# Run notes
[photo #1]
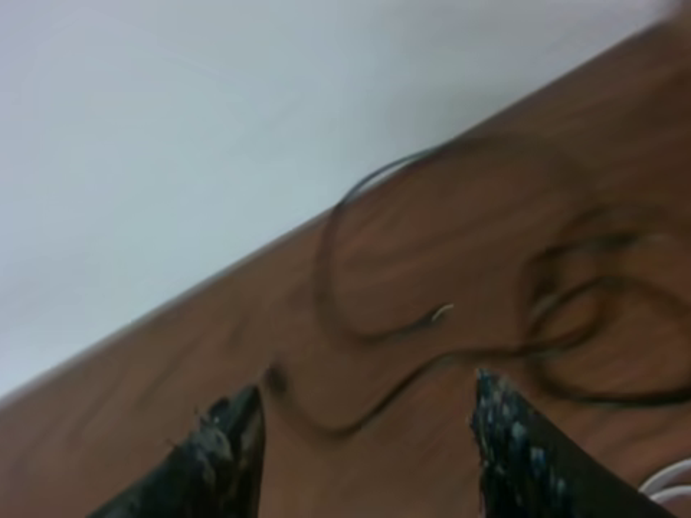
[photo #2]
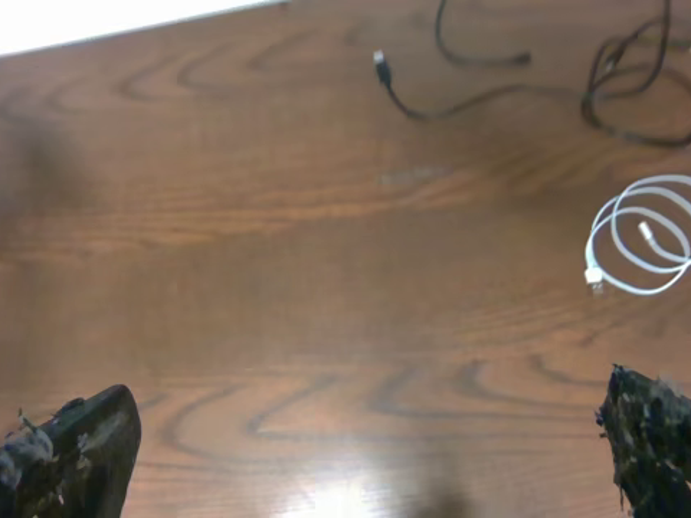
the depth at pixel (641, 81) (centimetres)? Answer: Around 53.9 cm.
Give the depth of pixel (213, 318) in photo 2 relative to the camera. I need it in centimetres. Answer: Around 54.8 cm.
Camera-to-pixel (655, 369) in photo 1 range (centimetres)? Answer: Around 35.9 cm.
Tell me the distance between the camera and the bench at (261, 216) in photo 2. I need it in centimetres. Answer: Around 57.2 cm.
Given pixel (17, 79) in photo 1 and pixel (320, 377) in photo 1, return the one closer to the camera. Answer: Pixel (17, 79) in photo 1.
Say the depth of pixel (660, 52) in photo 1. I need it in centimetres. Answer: Around 45.3 cm.
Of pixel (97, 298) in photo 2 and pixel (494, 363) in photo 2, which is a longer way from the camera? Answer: Pixel (97, 298) in photo 2.
